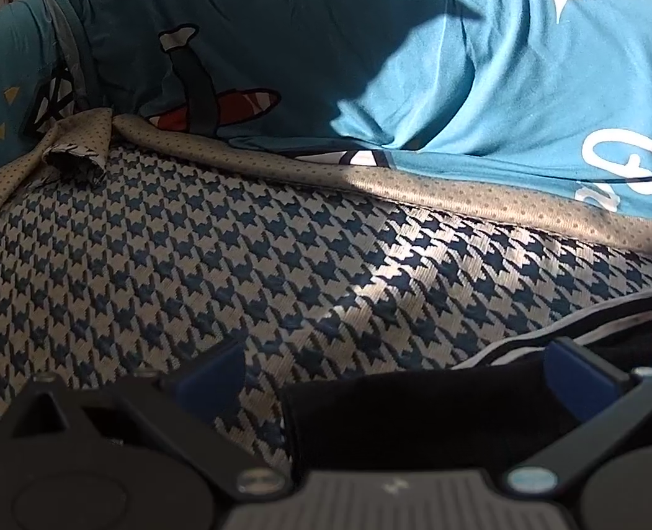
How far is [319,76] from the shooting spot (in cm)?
35.7

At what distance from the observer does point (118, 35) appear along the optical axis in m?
0.408

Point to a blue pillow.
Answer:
(540, 80)

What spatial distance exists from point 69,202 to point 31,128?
0.154 m

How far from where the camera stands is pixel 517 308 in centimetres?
25.7

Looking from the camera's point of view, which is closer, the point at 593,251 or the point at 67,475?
the point at 67,475

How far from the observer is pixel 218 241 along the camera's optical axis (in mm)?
316

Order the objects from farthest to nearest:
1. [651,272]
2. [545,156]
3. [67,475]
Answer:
[545,156] → [651,272] → [67,475]

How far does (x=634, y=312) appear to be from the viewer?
0.749ft

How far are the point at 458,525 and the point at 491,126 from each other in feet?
1.019

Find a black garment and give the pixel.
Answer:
(434, 419)

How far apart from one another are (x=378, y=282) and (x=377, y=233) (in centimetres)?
5.1

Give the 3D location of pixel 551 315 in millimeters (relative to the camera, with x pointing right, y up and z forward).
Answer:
(132, -32, 250)

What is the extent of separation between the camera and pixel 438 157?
33.2 cm

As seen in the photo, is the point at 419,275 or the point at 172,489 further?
the point at 419,275

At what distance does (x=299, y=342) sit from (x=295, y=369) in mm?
16

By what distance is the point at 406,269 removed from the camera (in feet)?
0.911

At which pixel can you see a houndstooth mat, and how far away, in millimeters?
(149, 279), 292 millimeters

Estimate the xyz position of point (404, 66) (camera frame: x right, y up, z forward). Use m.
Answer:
(0.056, 0.150, 0.324)

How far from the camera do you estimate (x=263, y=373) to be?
23.4 centimetres
